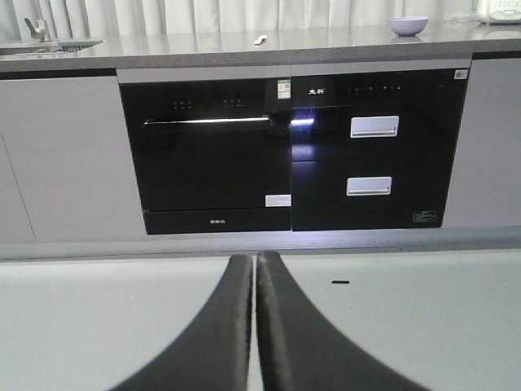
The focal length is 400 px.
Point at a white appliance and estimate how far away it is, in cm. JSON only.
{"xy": [500, 14], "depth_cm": 157.8}
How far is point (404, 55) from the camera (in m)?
1.30
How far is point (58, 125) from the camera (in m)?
1.42
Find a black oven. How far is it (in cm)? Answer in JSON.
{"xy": [210, 140], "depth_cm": 144.1}
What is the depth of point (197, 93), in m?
1.37
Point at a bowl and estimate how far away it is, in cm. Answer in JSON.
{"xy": [405, 26], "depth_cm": 138.2}
